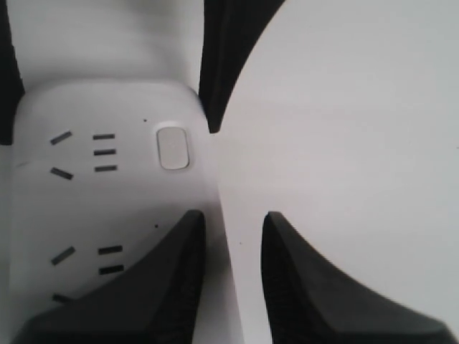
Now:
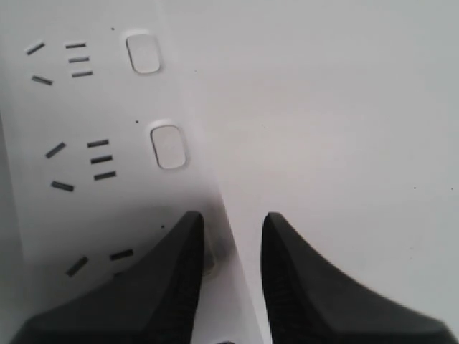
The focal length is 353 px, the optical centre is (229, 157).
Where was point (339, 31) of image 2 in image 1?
[408, 190]
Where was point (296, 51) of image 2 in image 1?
[358, 213]
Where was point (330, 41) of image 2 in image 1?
[397, 202]
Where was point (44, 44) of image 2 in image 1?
[74, 246]
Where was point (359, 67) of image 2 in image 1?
[429, 236]
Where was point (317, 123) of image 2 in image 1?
hidden
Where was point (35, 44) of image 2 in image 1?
[64, 245]
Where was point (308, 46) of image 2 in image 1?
[371, 207]
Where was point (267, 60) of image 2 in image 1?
[325, 225]
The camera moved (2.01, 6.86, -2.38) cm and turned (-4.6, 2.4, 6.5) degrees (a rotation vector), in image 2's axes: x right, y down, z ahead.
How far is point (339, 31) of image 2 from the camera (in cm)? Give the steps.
Same point in image 1: (408, 190)
Lens distortion: small
Corrected for the turn = (408, 190) rotated by (4.6, -2.4, -6.5) degrees = (390, 142)
Parallax in y = 142 − 31 = 111 px
Pixels from centre = 142 − 157 = -15 px
Depth = (focal length × move down − pixels from centre × move ahead) / parallax = (353 × 6.86 − (-15) × (-2.38)) / 111 = (2421.58 − 35.7) / 111 = 2385.88 / 111 = 21.5 cm
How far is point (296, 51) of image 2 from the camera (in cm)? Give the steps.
Same point in image 1: (358, 213)
Lens distortion: small
Corrected for the turn = (358, 213) rotated by (4.6, -2.4, -6.5) degrees = (344, 170)
Parallax in y = 170 − 51 = 119 px
Pixels from centre = 170 − 157 = 13 px
Depth = (focal length × move down − pixels from centre × move ahead) / parallax = (353 × 6.86 − 13 × (-2.38)) / 119 = (2421.58 − (-30.94)) / 119 = 2452.52 / 119 = 20.6 cm
